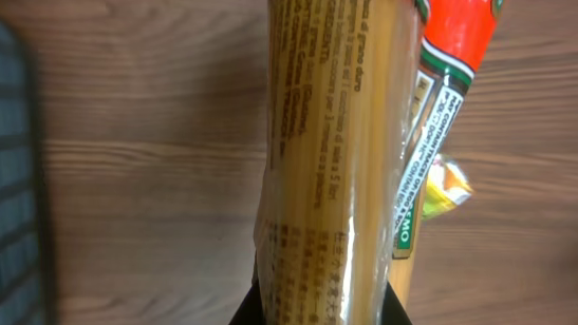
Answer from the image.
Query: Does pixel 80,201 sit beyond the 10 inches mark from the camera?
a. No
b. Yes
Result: b
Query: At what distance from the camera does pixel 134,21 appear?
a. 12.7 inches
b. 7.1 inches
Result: a
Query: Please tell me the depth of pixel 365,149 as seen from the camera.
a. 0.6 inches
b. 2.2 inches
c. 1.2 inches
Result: b
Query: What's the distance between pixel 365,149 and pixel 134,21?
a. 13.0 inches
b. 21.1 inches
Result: a
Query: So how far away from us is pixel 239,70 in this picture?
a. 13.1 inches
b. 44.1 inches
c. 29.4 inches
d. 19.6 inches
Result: a
